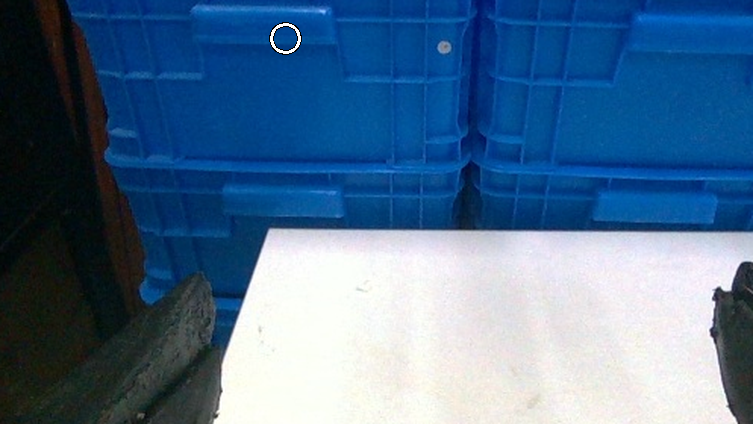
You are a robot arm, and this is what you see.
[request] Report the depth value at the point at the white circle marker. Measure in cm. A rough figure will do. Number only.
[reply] 44
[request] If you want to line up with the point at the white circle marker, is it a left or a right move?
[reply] left
